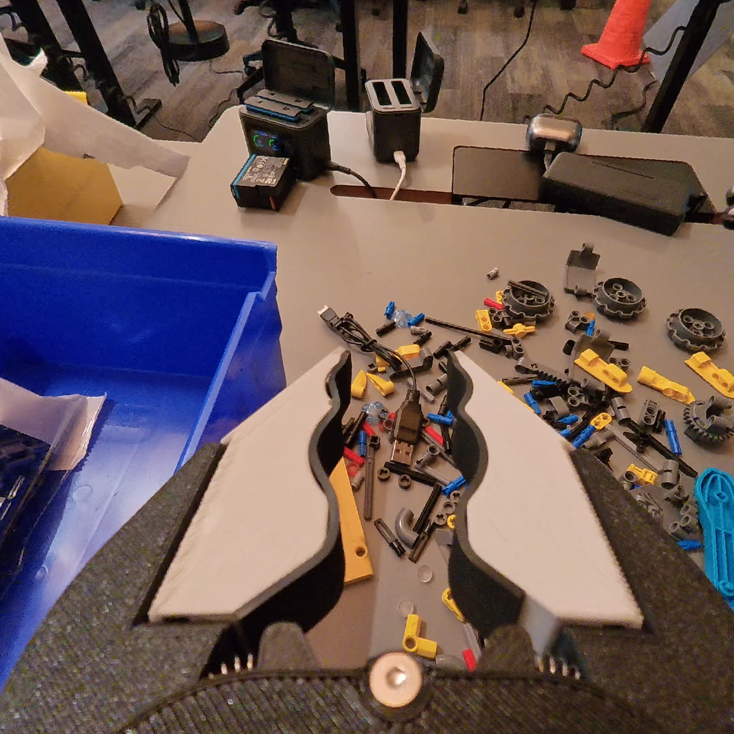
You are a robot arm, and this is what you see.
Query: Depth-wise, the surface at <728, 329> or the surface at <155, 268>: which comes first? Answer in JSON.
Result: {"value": "surface at <155, 268>"}
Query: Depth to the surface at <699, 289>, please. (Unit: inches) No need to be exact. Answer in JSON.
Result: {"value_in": 13}
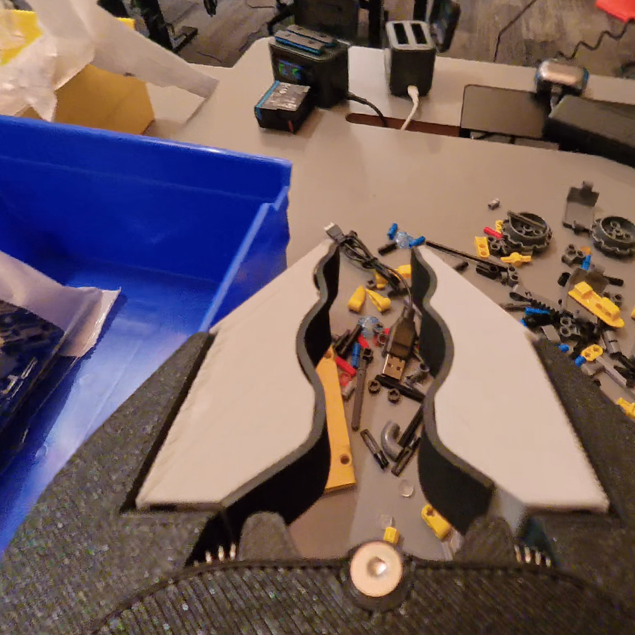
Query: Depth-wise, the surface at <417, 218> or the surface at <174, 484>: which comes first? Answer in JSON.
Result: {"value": "surface at <174, 484>"}
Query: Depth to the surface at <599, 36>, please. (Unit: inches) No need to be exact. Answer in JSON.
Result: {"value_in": 84}
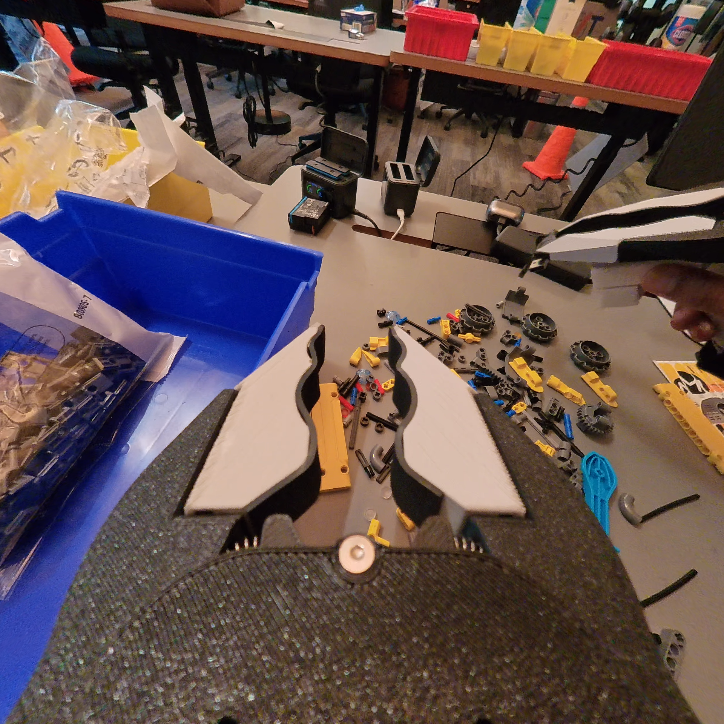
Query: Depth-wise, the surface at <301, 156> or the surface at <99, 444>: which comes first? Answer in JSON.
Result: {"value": "surface at <99, 444>"}
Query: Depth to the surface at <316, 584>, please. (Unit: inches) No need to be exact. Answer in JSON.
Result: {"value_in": 2}
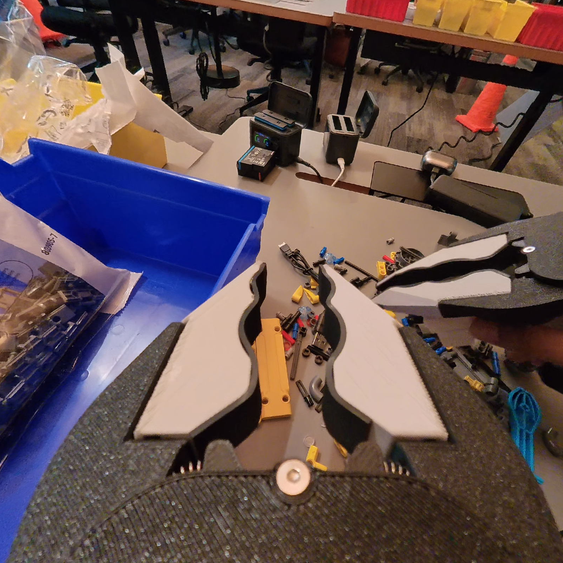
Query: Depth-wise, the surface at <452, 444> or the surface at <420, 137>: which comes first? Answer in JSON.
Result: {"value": "surface at <452, 444>"}
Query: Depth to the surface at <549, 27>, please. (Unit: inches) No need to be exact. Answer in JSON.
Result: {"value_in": 43}
